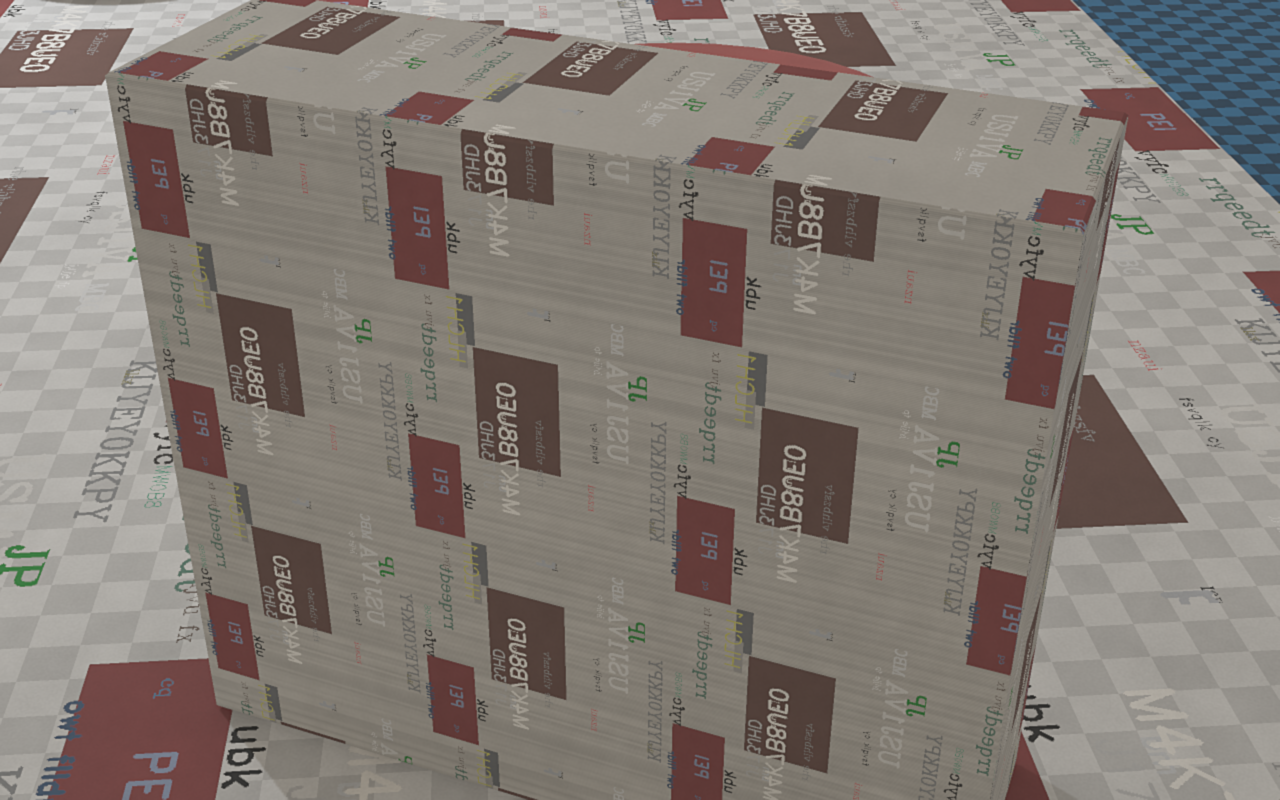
1. Please report the distance between the lens and point <908, 422>. Measure in centimeters.
30.9
2. I'd like the distance from the camera to point <119, 200>. Measure in centimeters.
71.7
3. please estimate depth for the box @ <613, 398>
Measure in centimeters.
33.3
4. How far away does point <817, 360> sit from the point where this was shot? Measure in centimeters.
31.0
5. Is point <560, 434> nearer to the camera than point <130, 571>, or the other way round?
point <560, 434>
